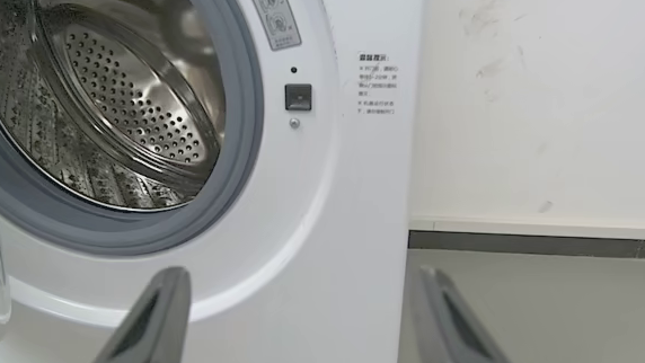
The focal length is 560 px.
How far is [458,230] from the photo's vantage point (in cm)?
113.0

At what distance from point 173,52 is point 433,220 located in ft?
1.945

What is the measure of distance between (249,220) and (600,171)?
0.789m

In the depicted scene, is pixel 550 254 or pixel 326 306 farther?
pixel 550 254

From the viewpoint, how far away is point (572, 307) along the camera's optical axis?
98.1 cm

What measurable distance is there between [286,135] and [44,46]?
56.0 cm

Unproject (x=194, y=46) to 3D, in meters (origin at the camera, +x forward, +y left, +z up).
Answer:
(0.850, 0.193, 0.198)

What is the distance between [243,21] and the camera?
45.9 cm

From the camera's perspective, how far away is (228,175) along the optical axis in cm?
51.0

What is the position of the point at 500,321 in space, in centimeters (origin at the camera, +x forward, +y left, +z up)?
(94.5, -29.9, -23.9)

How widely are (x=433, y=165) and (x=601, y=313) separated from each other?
0.394 metres

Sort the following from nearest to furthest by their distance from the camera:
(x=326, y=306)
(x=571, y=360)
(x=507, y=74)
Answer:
(x=326, y=306)
(x=571, y=360)
(x=507, y=74)

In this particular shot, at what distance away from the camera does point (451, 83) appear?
1.030 metres

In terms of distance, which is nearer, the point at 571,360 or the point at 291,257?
the point at 291,257

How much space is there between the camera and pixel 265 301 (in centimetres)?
54.3

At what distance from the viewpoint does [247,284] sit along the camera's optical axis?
54.7 centimetres

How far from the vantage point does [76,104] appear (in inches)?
34.86

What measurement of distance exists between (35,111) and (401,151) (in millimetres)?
590

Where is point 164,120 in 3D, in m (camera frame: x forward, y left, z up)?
(0.900, 0.256, 0.097)

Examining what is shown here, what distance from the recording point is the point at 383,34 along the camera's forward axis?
0.429 metres

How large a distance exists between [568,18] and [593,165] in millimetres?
268

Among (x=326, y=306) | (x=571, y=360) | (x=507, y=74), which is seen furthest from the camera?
(x=507, y=74)

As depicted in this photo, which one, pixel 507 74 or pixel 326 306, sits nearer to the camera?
pixel 326 306
